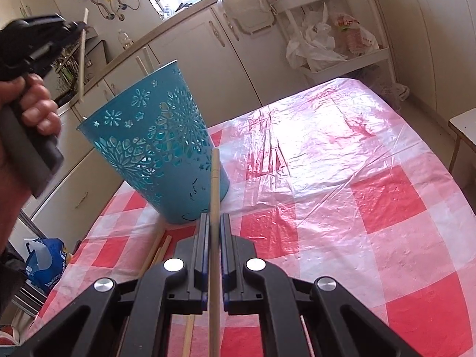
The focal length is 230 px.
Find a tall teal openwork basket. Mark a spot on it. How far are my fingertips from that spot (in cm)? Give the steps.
Where the fingertips would meet: pixel (216, 228), depth: about 12.9 cm
Tall teal openwork basket: pixel (151, 131), depth: about 19.5 cm
Ahead = object depth - fingertip depth = 19.5 - 12.9 = 6.6 cm
Right of the fingertips: about -5.8 cm
Down from the fingertips: about -6.7 cm
Distance = sqrt(ahead^2 + right^2 + down^2) = sqrt(6.6^2 + (-5.8)^2 + (-6.7)^2) = 11.0 cm
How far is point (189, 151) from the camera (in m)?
0.22
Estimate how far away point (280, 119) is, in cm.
34.1
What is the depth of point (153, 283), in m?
0.07
